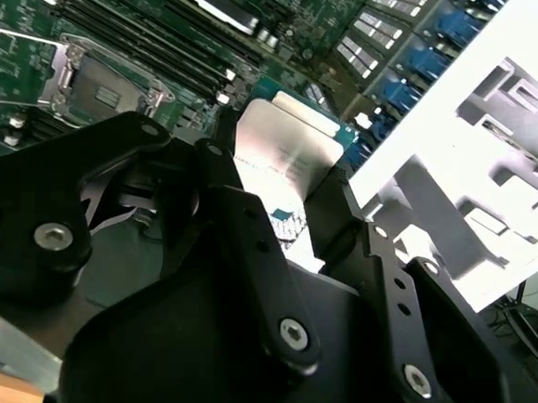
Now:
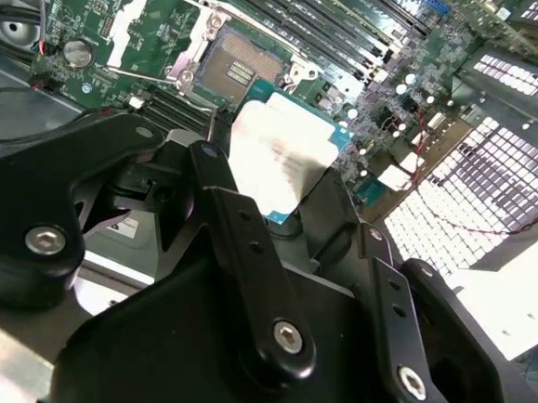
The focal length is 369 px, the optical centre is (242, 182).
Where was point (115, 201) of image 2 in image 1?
on the gripper
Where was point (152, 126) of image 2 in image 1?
on the gripper
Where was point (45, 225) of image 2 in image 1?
on the gripper
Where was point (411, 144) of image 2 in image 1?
hidden
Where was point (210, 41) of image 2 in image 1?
[75, 69]
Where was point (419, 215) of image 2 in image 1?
hidden
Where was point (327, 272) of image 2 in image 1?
on the gripper
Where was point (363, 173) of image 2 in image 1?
hidden
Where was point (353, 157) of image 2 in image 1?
hidden
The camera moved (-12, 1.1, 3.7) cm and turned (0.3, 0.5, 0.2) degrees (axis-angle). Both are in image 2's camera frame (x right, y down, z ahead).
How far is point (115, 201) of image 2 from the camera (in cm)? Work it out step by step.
In image 1: it moves with the camera, so can't triangulate
Depth by eye ≈ 10.3 cm
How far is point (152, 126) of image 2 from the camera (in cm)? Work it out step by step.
In image 1: it moves with the camera, so can't triangulate
Depth by eye ≈ 11.2 cm
